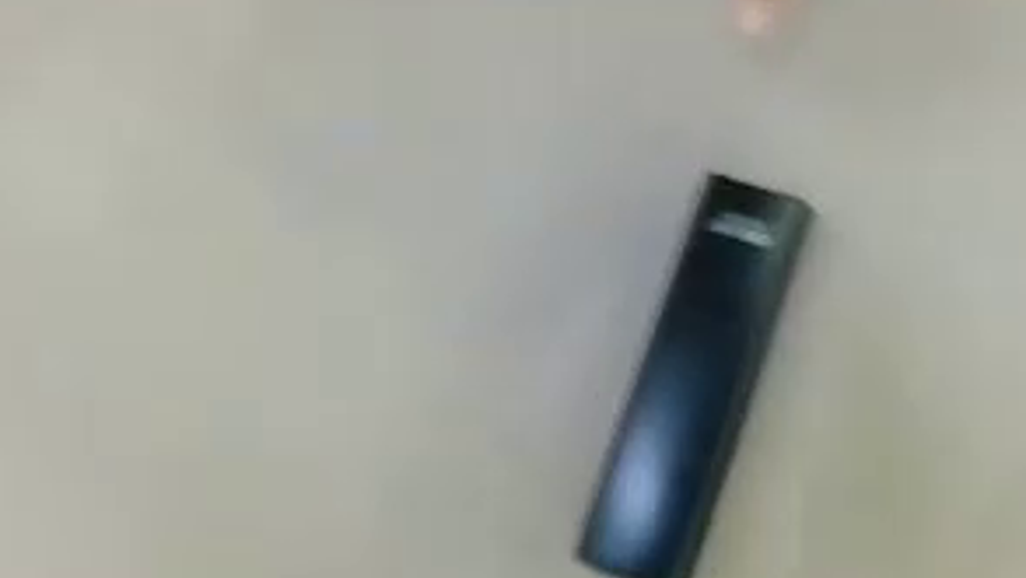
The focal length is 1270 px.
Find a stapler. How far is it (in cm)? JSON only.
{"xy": [695, 376], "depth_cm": 33.1}
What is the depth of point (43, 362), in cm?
41.0
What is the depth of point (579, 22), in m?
0.381
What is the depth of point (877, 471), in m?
0.365
